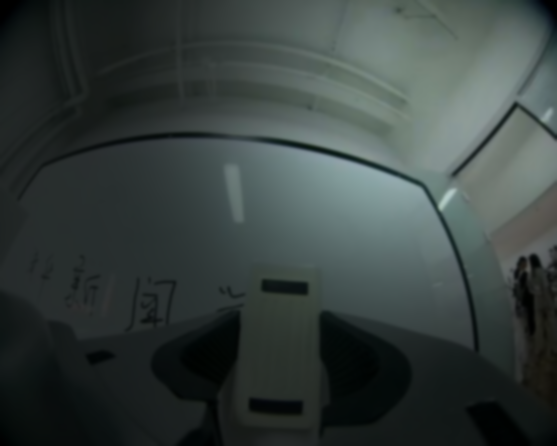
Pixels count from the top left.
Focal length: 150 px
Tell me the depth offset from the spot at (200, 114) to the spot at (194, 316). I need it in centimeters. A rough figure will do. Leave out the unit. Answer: -101
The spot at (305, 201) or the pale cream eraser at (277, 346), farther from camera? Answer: spot at (305, 201)
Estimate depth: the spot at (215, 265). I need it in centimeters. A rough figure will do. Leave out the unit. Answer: 13
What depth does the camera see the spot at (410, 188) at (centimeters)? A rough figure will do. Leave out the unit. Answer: 27
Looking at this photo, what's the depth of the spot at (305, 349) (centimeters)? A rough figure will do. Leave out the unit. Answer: 8
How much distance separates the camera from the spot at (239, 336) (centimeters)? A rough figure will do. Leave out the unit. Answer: 9
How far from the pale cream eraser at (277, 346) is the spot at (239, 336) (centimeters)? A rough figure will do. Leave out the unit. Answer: 3
